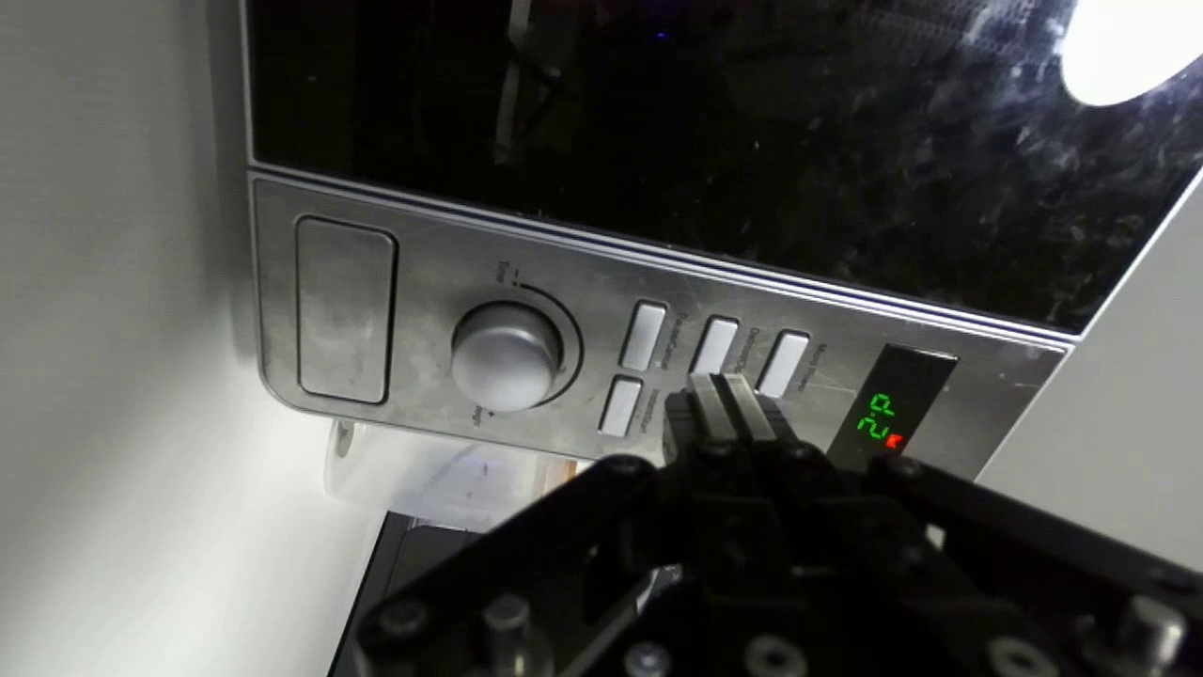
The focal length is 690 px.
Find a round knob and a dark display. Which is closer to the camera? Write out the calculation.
Round knob: pixel (505, 356), depth: about 19.5 cm
Dark display: pixel (888, 403), depth: about 21.7 cm
Depths: 19.5 < 21.7
Closer to the camera: round knob
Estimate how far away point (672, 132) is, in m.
0.172
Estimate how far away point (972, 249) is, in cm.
18.8
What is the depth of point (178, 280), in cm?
18.6
